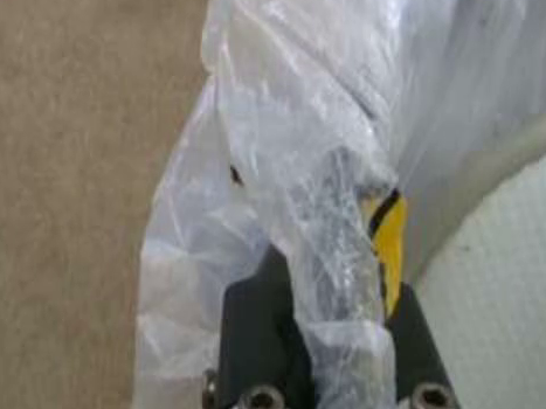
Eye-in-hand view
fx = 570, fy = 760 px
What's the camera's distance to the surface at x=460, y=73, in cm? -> The distance from the camera to the surface at x=460, y=73 is 13.0cm.
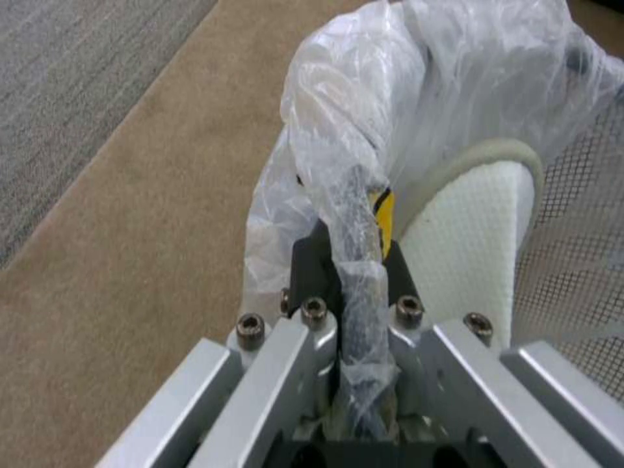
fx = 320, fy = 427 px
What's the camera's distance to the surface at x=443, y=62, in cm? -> The distance from the camera to the surface at x=443, y=62 is 11.7cm.
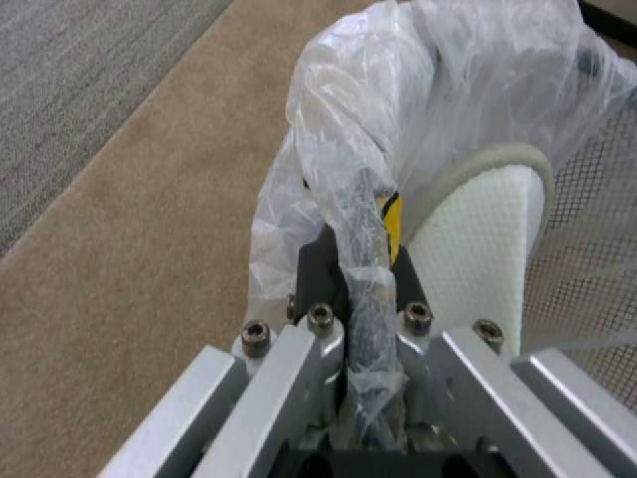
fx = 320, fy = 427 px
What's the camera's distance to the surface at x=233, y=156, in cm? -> The distance from the camera to the surface at x=233, y=156 is 52.0cm.
